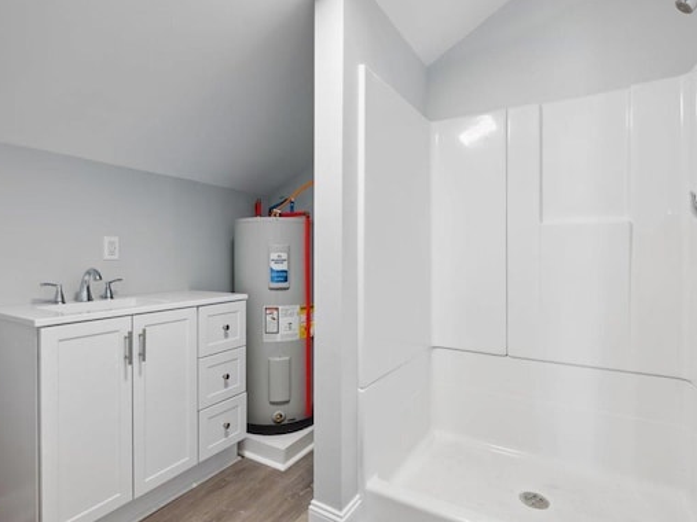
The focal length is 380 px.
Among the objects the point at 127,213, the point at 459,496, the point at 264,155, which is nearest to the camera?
the point at 459,496

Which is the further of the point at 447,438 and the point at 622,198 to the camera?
the point at 447,438

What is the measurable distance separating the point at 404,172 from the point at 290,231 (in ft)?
2.57

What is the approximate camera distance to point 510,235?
1.95 meters

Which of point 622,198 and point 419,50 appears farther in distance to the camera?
point 419,50

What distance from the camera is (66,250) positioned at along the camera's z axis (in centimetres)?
172

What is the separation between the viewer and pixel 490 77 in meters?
2.10

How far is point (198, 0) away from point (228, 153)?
0.92 metres

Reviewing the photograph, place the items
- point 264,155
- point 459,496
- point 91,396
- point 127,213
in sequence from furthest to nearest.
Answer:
point 264,155
point 127,213
point 459,496
point 91,396

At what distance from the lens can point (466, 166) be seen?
2.05 m

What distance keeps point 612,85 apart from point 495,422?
173 centimetres

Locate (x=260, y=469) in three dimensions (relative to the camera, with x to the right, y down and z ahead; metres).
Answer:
(-0.46, 1.09, 1.98)

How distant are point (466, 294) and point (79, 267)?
193cm

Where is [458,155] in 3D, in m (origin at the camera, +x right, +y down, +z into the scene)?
(0.58, -0.56, 2.07)

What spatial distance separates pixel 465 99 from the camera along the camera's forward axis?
2.17 meters

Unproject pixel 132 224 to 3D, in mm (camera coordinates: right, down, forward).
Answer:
(-1157, -194, 2005)

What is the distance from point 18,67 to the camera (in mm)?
1312

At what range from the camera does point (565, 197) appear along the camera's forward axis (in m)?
1.85

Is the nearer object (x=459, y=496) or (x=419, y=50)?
(x=459, y=496)

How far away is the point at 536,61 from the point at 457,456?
2043 millimetres

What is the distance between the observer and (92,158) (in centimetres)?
180

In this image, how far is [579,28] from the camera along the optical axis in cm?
191

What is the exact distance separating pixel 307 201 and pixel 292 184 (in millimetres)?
176
